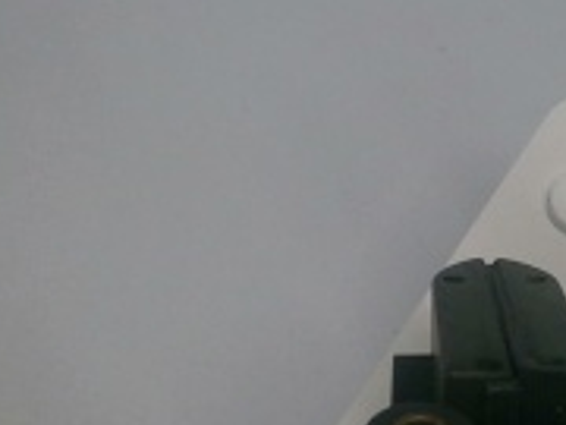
Query: What depth would a depth sensor at the camera report for the spot at 548,4 (centimetres)? Use a full sentence.
Result: From the lens, the spot at 548,4 is about 19.9 centimetres away.
Query: From where this photo was taken, how far away is the spot at 350,212 (centimetres)? Use a full sentence.
Result: Seen from the camera, the spot at 350,212 lies at a depth of 17.0 centimetres.
Query: Identify the one closer to the camera: the spot at 243,360 or the spot at 498,105. Use a full sentence.
Result: From the camera's viewpoint, the closer of the spot at 243,360 and the spot at 498,105 is the spot at 243,360.
Query: Note to self: check how much farther the spot at 485,73 is from the camera than the spot at 504,332. In centimetres, please. Use a full sentence.
Result: The camera's distance to the spot at 485,73 is greater than its distance to the spot at 504,332 by 11.1 centimetres.
Query: The spot at 416,146 closer than 10 centimetres to the lens?
Result: No
Query: Measure the straight-line distance from the spot at 416,146 to the spot at 485,73. In centimetres, please. Use a full sentence.
Result: The distance separating the spot at 416,146 and the spot at 485,73 is roughly 3.2 centimetres.
